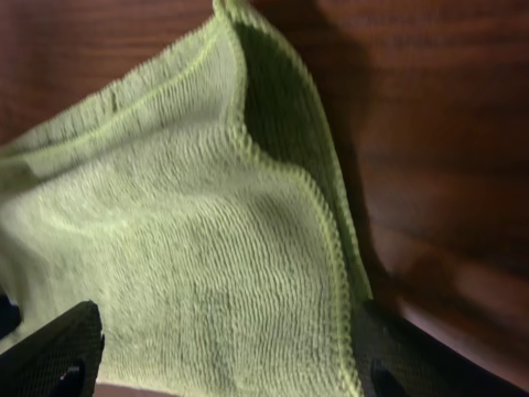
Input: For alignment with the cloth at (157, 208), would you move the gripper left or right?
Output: Left.
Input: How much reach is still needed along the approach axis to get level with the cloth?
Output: 6.1 centimeters.
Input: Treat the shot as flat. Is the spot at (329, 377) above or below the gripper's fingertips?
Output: Below.
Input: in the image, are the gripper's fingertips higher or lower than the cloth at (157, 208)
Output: Lower.
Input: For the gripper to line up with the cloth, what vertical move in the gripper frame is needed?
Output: Up: 0.5 centimeters.
